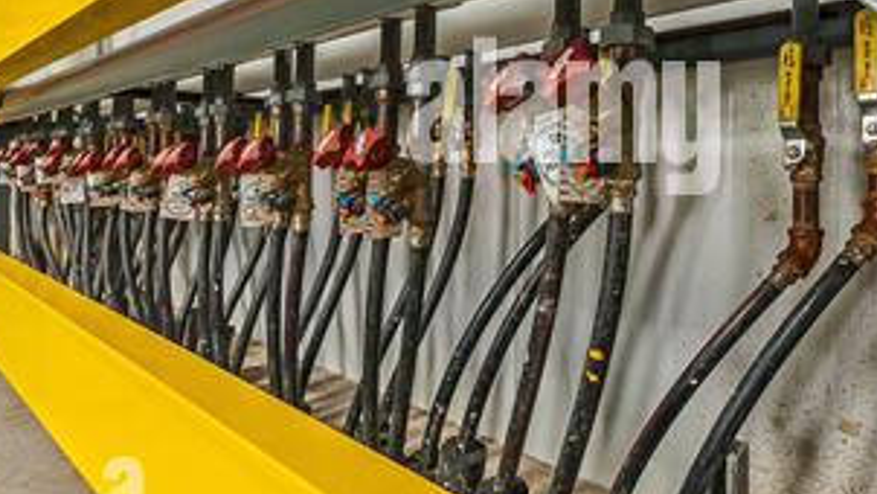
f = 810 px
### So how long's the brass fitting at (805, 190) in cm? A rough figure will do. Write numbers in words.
twenty-five centimetres

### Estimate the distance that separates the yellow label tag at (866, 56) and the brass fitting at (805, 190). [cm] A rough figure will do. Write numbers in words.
eighteen centimetres

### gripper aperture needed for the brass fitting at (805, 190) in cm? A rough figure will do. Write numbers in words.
three centimetres

